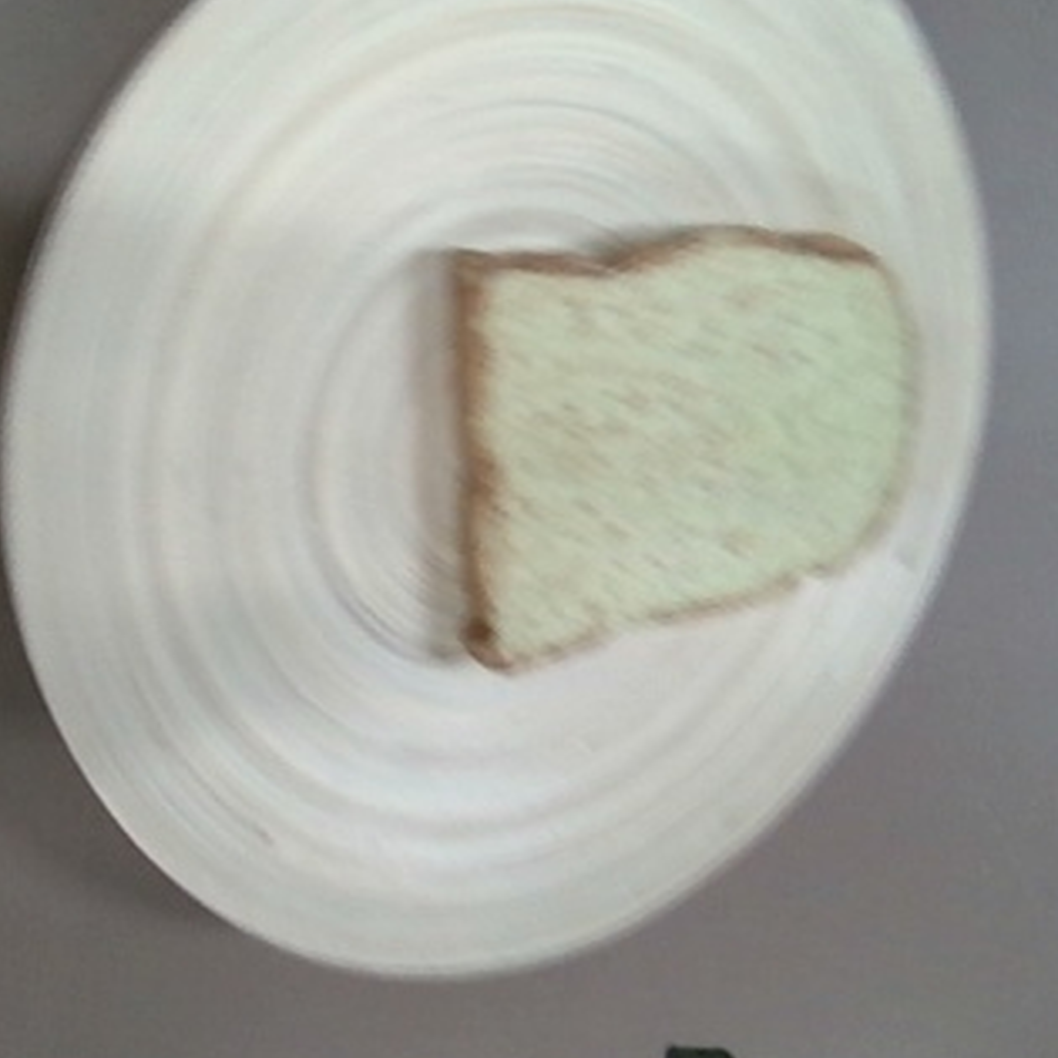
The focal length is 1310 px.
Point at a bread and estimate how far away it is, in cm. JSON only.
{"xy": [690, 441], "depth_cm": 38.0}
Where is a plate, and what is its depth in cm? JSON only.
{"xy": [253, 518], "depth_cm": 34.5}
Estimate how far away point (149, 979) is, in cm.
39.6
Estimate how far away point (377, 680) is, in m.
0.381
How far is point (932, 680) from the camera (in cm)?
51.8
